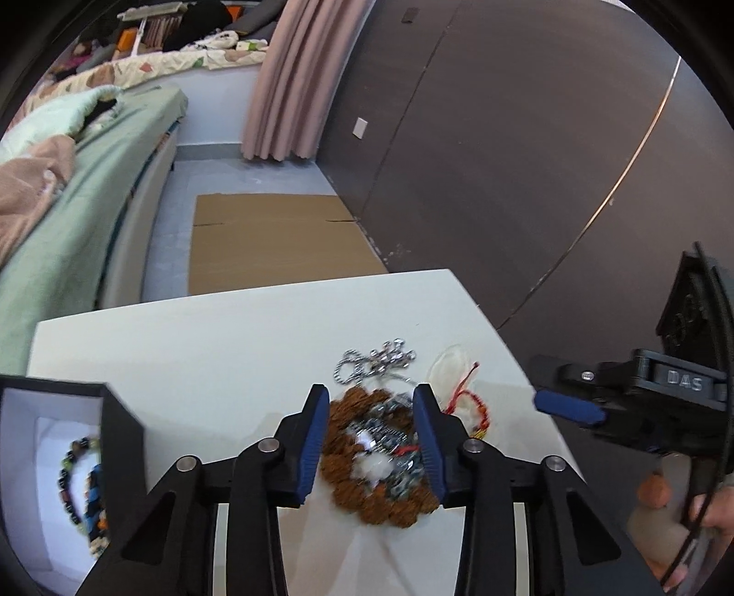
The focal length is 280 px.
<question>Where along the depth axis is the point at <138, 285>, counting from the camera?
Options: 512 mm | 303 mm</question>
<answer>512 mm</answer>
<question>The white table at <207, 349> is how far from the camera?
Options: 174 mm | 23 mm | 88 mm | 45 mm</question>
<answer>174 mm</answer>
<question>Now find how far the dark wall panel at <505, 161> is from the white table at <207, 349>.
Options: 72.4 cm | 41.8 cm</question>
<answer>72.4 cm</answer>
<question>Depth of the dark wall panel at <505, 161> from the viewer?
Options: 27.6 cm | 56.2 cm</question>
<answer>56.2 cm</answer>
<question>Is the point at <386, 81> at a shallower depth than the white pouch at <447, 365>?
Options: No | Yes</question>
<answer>No</answer>
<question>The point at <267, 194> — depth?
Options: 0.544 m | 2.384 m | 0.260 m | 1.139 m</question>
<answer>1.139 m</answer>
